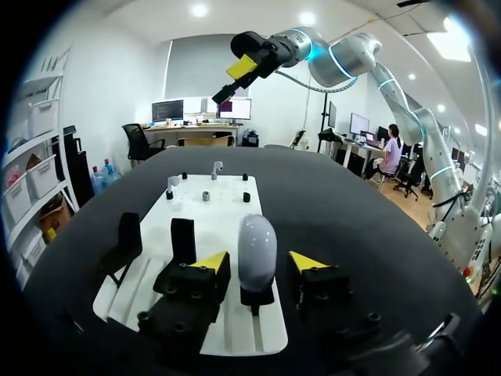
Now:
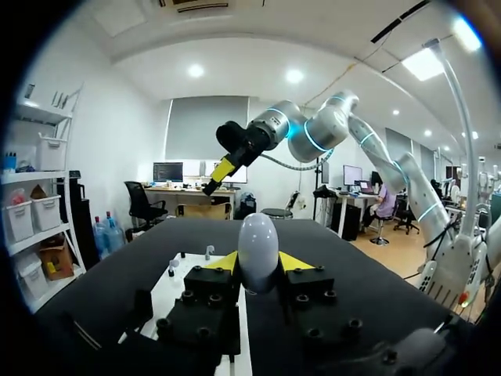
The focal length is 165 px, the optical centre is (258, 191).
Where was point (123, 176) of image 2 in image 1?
[120, 122]
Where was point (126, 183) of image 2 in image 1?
[124, 127]
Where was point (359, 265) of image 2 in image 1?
[377, 203]
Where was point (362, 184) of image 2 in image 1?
[367, 135]
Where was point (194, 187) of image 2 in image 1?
[195, 123]
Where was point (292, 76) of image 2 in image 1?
[306, 17]
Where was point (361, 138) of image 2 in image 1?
[381, 81]
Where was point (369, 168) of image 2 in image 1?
[377, 122]
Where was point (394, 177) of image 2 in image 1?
[412, 127]
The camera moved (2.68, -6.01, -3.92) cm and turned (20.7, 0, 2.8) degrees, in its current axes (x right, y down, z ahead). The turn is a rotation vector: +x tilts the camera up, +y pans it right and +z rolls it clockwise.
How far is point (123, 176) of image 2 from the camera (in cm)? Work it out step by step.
Same point in image 1: (120, 122)
Lens distortion: too large to triangulate
Depth by eye ≈ 188.6 cm
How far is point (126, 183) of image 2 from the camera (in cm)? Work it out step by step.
Same point in image 1: (124, 127)
Lens distortion: too large to triangulate
Depth by eye ≈ 169.1 cm
